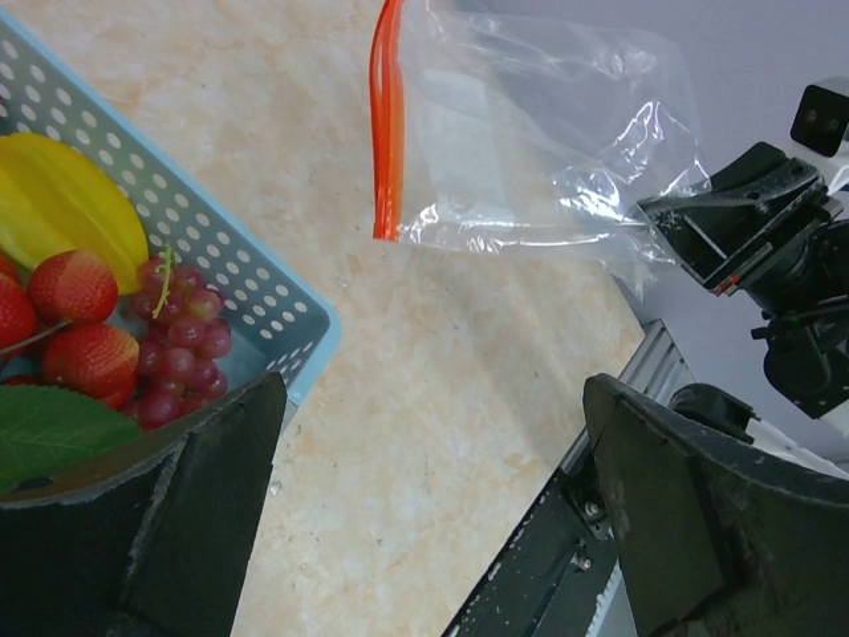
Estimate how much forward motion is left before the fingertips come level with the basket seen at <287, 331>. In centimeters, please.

12.8 centimeters.

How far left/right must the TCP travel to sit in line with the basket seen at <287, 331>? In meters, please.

Left: 0.096 meters.

